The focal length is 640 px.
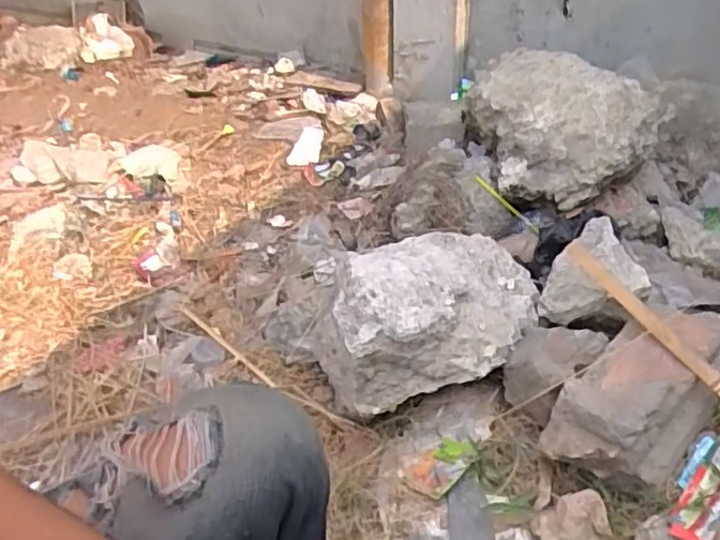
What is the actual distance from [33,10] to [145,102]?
702 millimetres

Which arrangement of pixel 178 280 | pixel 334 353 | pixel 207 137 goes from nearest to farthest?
pixel 334 353
pixel 178 280
pixel 207 137

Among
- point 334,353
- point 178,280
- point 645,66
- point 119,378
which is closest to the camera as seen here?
point 334,353

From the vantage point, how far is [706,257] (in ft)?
3.60

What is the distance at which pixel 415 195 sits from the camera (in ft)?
4.03

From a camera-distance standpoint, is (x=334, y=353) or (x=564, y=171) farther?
(x=564, y=171)

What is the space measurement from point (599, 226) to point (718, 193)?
1.267ft

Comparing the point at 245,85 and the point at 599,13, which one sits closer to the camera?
the point at 599,13

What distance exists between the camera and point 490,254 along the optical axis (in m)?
1.05

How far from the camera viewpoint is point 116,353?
109.9cm

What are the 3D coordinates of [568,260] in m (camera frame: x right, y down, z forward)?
(0.339, -0.015, 1.022)

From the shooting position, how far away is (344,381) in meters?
0.93

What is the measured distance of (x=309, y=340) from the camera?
3.422 ft

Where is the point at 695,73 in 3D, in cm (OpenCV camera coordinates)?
(72.9, -42.7, 134.3)

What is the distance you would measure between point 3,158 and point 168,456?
1.37 meters

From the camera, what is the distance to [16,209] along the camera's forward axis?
1388mm

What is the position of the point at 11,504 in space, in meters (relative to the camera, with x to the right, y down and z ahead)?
(-0.187, 0.126, 0.363)

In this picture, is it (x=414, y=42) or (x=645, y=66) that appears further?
(x=414, y=42)

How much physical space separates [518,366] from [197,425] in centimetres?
60.7

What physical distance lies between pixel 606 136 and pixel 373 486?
69.4cm

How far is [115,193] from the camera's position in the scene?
141.6 centimetres

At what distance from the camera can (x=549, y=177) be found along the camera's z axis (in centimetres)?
115.2

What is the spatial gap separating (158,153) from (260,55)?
0.53m
